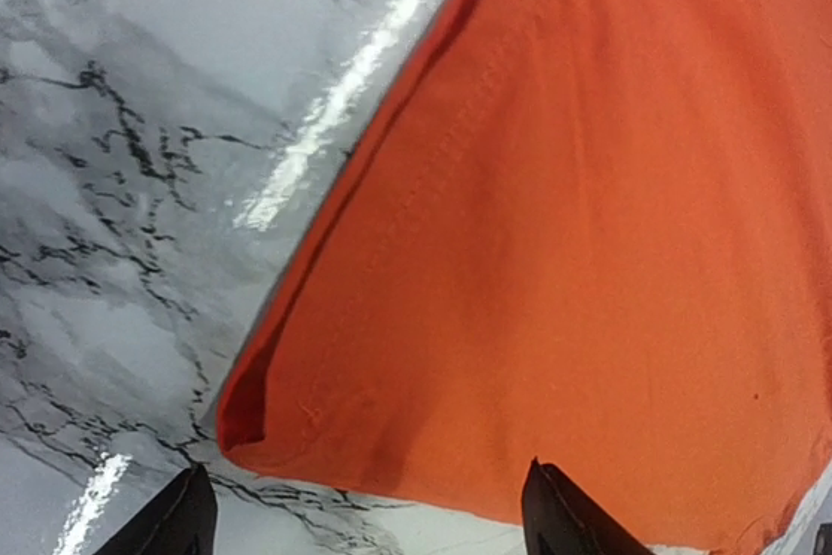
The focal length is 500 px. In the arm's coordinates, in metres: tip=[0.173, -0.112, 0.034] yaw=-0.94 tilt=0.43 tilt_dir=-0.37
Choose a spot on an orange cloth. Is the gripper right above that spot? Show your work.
Orange cloth: at (561, 261)
Where the gripper would land: (329, 430)
Error right in the image ~ 0.068 m
Error up in the image ~ 0.036 m
Image right, in the arm's axes = (cos(yaw), sin(yaw)) = (cos(-0.94), sin(-0.94)) = (0.590, -0.808)
Image up, in the arm's axes = (-sin(yaw), cos(yaw)) = (0.808, 0.590)
Move = error right * image right + error up * image up = 0.068 * (0.590, -0.808) + 0.036 * (0.808, 0.590) = (0.069, -0.034) m
Goal = tip + move = (0.173, -0.112) + (0.069, -0.034) = (0.242, -0.146) m
Distance to move = sqrt(0.069**2 + (-0.034)**2) = 0.077 m
Lined up (within 0.02 m)? 0.077 >= 0.02, so no
